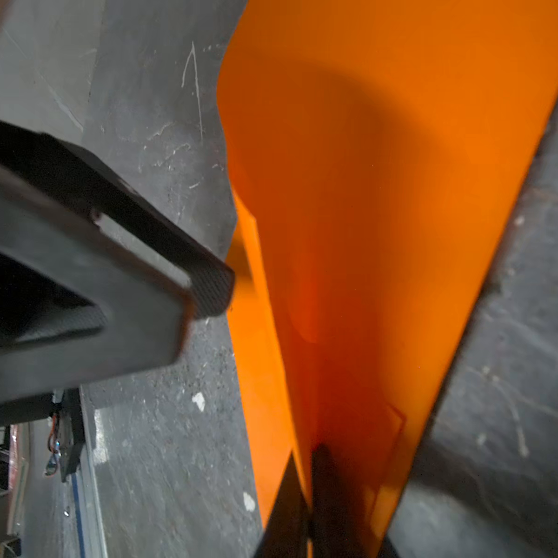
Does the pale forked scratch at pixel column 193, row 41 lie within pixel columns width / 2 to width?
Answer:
no
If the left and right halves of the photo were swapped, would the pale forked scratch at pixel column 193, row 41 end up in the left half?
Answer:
no
